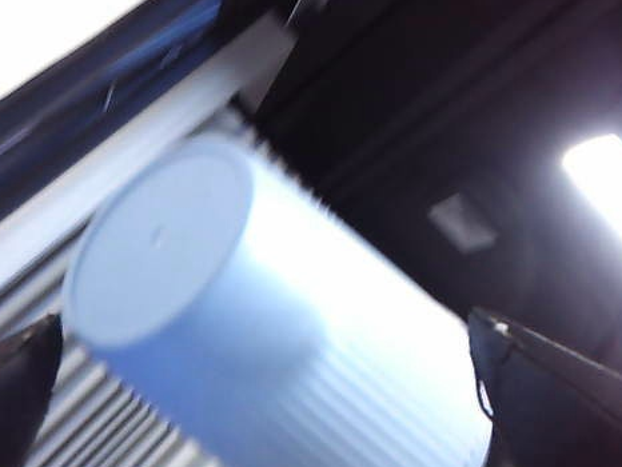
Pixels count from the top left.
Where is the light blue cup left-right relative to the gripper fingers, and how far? Left: 0.5 cm.
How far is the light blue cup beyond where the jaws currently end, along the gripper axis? Approximately 1.1 cm.
